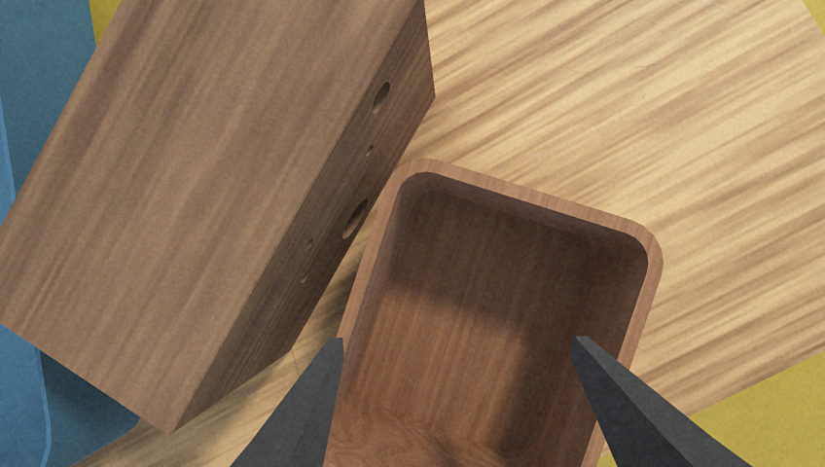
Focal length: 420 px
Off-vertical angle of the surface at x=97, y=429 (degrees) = 0
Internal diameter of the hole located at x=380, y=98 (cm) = 1.0
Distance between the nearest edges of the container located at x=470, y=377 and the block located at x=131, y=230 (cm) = 1.2
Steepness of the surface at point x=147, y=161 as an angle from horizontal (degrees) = 0
